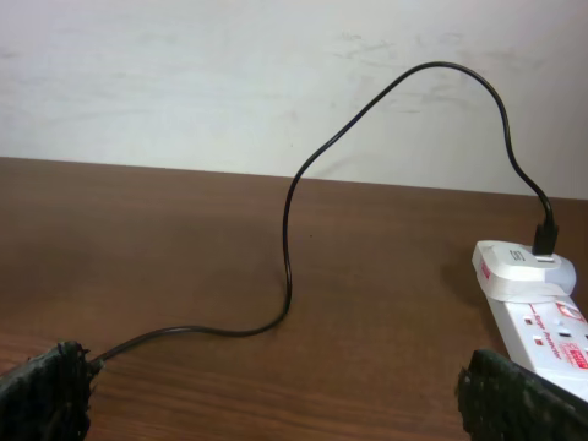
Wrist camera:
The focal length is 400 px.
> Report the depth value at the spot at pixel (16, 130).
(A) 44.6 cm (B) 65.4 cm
B
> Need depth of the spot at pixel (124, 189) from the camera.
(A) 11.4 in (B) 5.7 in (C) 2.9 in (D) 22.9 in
D
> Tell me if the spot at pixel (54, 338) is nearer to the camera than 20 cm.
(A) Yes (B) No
B
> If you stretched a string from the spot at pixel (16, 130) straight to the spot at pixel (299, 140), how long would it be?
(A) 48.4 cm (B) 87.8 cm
A
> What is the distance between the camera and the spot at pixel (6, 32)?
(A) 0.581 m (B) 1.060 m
A
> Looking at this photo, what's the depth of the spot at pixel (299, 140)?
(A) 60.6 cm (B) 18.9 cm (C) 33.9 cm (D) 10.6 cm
A
